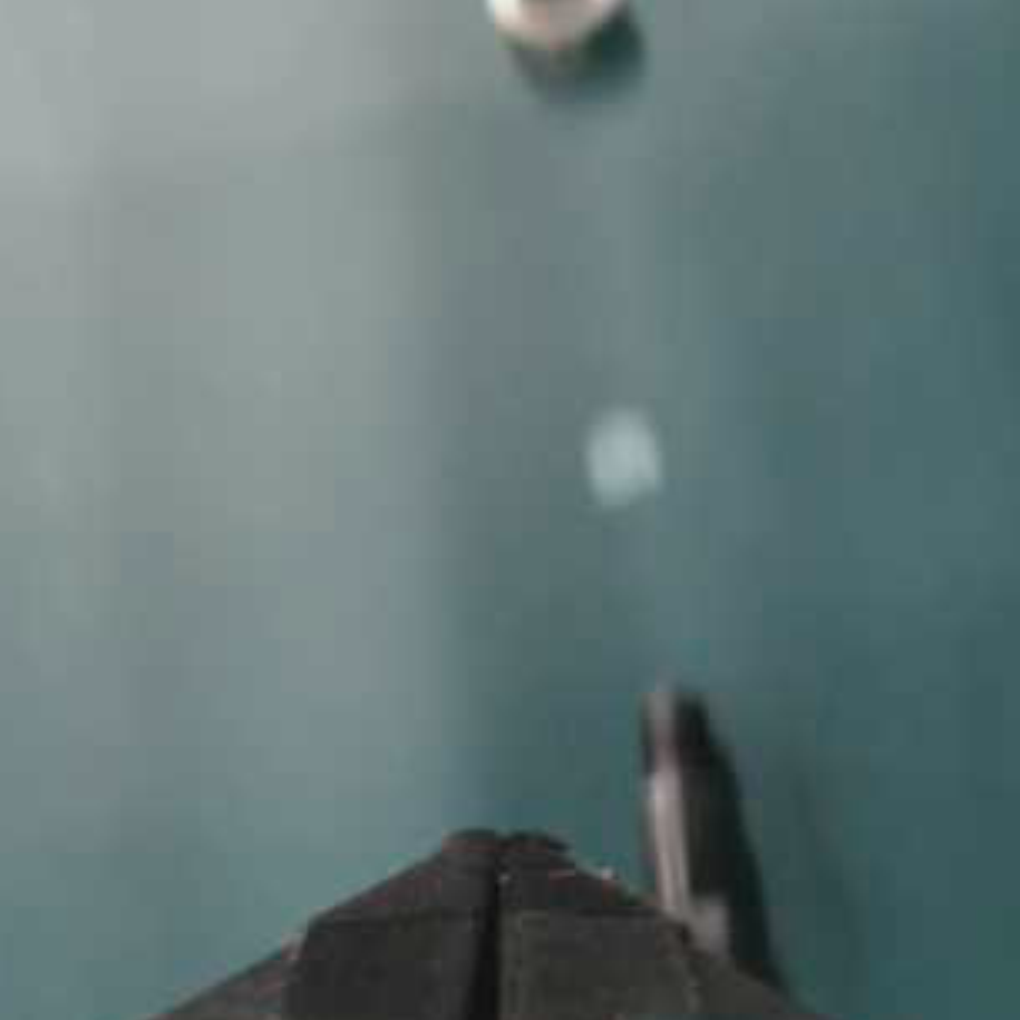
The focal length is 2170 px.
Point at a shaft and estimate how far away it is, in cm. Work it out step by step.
Pixel: (680, 810)
Edge pixels: (643, 824), (730, 821)
Size in the image = √((730 − 643)² + (824 − 821)²) = 87 px
Physical size ≈ 1.4 cm
Distance from the camera = focal length × physical size / size in the image = 2170 × 1.4 / 87 = 34.9 cm
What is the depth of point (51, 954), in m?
0.350
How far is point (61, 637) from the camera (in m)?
0.370
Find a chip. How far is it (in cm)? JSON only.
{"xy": [623, 453], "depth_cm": 36.8}
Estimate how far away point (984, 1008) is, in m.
0.327
